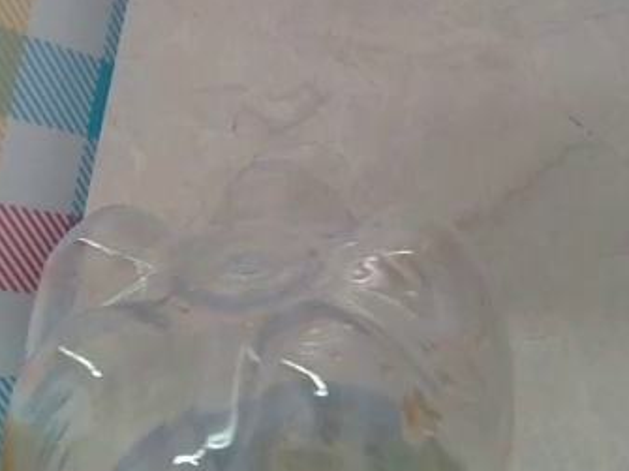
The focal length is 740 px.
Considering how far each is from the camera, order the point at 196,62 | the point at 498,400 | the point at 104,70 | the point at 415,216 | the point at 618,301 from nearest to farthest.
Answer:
1. the point at 618,301
2. the point at 498,400
3. the point at 415,216
4. the point at 196,62
5. the point at 104,70

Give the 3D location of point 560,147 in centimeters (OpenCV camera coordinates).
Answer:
(13.1, -4.7, 38.9)

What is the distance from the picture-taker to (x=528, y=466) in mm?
382

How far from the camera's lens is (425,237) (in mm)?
442

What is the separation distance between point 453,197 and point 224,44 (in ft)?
0.919

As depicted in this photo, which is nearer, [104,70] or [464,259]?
[464,259]

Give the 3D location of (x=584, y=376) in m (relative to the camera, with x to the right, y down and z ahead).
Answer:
(0.133, 0.069, 0.366)

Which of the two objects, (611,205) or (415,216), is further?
(415,216)

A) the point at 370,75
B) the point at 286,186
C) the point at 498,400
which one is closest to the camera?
the point at 498,400

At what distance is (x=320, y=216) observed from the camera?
0.509 meters

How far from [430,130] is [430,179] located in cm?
3.1

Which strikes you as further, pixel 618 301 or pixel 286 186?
pixel 286 186

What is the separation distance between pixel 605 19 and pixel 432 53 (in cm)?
11.2

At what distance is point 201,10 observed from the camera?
64.9cm

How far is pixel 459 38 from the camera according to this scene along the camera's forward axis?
1.459 ft

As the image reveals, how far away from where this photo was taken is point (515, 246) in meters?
0.401

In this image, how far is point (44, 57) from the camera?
0.755 meters

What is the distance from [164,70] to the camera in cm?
67.8

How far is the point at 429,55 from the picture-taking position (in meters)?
0.460

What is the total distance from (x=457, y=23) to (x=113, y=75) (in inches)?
16.51

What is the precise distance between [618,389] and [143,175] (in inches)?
18.13

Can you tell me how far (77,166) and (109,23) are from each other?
162 mm

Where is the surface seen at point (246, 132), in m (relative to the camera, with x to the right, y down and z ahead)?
(-0.053, -0.082, 0.580)
